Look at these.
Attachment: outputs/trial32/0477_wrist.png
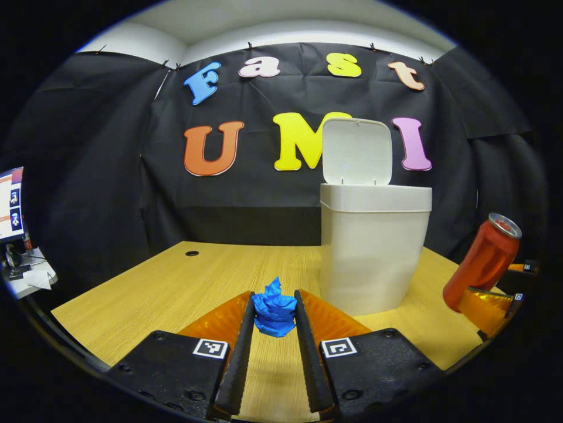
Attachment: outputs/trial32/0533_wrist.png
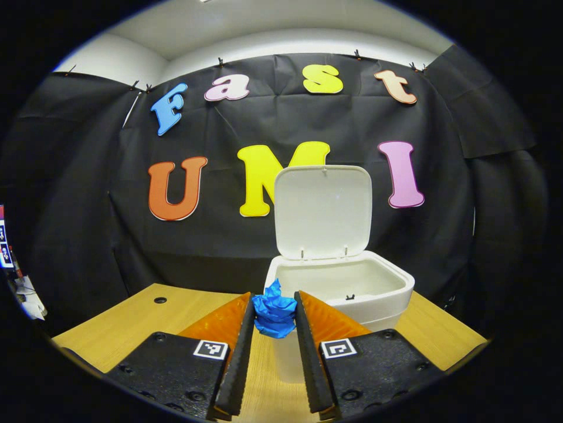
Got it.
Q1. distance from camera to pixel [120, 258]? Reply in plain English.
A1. It's about 607 millimetres away.

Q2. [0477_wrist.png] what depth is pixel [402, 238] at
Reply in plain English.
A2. Looks like 256 millimetres.

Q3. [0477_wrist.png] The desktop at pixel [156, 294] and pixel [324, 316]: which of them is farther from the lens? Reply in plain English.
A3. The desktop at pixel [156, 294] is further away.

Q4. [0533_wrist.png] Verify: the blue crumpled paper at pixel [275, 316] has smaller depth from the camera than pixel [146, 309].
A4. Yes

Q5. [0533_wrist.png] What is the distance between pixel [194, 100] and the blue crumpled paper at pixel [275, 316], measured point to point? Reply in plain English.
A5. Close to 950 millimetres.

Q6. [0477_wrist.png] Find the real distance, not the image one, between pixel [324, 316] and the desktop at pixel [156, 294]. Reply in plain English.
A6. It comes to 426 millimetres.

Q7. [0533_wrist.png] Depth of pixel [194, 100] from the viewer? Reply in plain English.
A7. Approximately 657 millimetres.

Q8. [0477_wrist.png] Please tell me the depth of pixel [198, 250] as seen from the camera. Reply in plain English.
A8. Around 643 millimetres.

